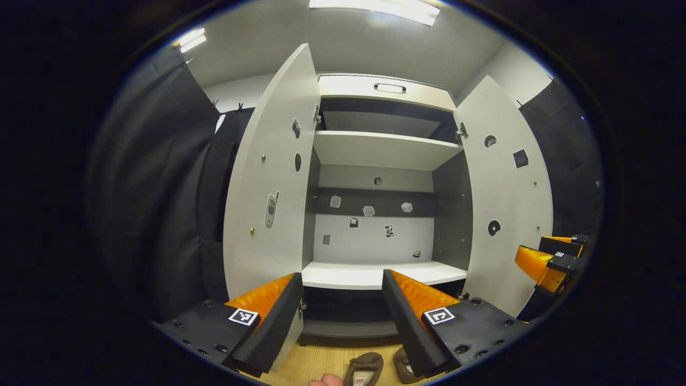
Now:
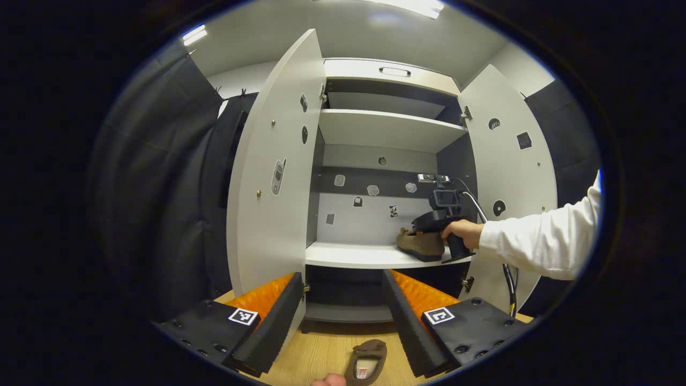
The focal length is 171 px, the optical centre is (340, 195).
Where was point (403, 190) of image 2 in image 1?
[399, 210]
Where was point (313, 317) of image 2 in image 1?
[311, 332]
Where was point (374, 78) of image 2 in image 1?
[369, 96]
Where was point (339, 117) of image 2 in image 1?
[333, 139]
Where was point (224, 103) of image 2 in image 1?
[222, 117]
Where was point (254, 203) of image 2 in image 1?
[248, 239]
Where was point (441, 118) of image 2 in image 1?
[437, 135]
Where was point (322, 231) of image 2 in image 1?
[318, 251]
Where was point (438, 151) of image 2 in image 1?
[434, 169]
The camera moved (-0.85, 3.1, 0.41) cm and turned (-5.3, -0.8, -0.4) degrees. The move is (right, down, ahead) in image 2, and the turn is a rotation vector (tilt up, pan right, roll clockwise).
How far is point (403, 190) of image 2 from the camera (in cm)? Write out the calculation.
Match in image 1: (399, 210)
Lens distortion: small
With the camera's turn undone = (399, 210) rotated by (5.3, 0.8, 0.4) degrees = (401, 195)
Shift in y = 195 - 190 = 5 px, too small to triangulate
Depth by eye ≈ 71.3 cm
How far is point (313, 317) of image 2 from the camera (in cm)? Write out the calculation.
Match in image 1: (311, 332)
Lens distortion: too large to triangulate
Depth by eye ≈ 34.8 cm
